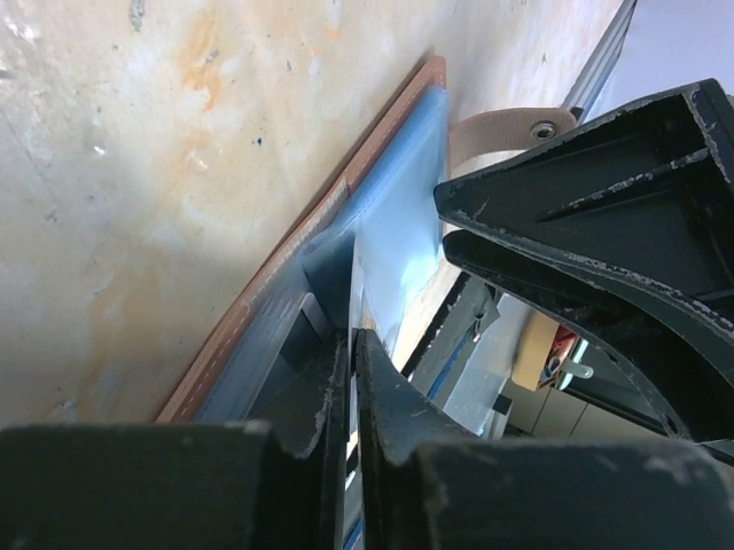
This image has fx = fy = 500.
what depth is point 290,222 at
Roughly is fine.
12cm
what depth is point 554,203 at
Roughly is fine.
16cm
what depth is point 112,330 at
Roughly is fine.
9cm
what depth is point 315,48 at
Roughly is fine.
11cm
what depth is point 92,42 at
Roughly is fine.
7cm
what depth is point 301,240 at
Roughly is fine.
13cm
